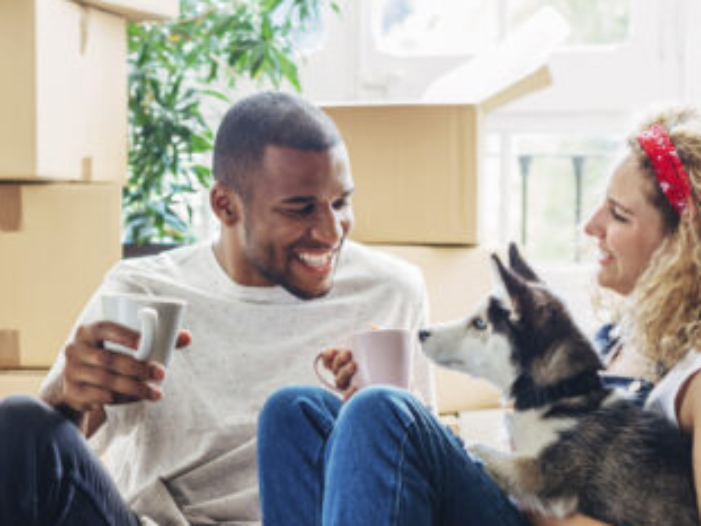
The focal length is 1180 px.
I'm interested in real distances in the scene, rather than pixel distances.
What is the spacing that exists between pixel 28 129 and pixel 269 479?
1215 mm

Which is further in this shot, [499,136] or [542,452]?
[499,136]

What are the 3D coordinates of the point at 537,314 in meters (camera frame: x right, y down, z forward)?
(0.19, 0.05, 1.25)

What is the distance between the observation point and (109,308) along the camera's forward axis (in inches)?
50.1

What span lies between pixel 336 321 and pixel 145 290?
0.94ft

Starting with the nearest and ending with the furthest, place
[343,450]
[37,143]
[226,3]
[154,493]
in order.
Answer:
[343,450] → [154,493] → [37,143] → [226,3]

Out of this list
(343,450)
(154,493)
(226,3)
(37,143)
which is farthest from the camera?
(226,3)

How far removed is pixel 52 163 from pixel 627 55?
187 centimetres

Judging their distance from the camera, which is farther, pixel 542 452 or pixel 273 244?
pixel 273 244

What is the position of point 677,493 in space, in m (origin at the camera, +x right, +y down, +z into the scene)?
(0.33, 0.23, 1.21)

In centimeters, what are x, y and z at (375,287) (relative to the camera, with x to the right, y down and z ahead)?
(4, 4, 177)

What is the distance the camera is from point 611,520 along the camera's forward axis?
4.02 feet

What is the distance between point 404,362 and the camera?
1382 millimetres

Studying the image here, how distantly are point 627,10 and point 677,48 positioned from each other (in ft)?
0.60

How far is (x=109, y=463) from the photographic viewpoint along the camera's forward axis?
1.78 metres

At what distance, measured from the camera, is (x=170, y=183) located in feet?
10.4

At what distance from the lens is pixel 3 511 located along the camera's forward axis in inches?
49.4

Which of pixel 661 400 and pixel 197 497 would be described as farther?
pixel 197 497

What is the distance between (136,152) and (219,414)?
5.15 ft

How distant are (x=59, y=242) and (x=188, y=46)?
1.10 metres

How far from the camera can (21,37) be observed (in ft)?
7.61

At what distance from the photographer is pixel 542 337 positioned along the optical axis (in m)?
1.25

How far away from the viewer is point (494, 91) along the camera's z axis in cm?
245
